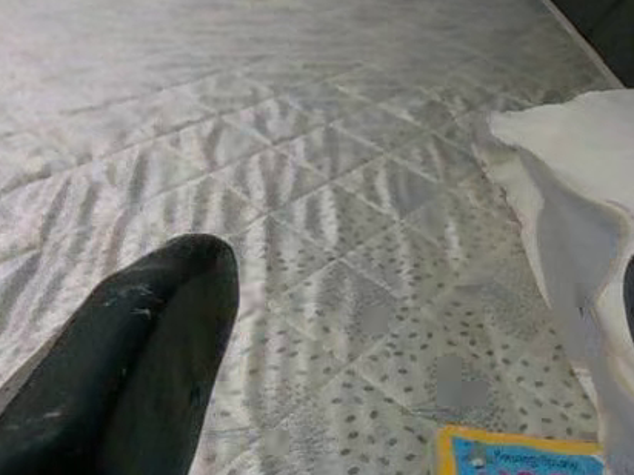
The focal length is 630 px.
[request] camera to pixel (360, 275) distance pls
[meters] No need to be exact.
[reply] 0.61 meters
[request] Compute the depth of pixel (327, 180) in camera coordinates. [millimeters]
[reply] 727 millimeters
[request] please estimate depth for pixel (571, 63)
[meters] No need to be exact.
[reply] 1.03 meters
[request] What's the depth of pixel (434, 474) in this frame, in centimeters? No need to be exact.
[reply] 46 centimeters
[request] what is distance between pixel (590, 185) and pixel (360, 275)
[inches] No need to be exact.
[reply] 9 inches
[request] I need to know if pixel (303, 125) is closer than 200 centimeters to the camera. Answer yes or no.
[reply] yes
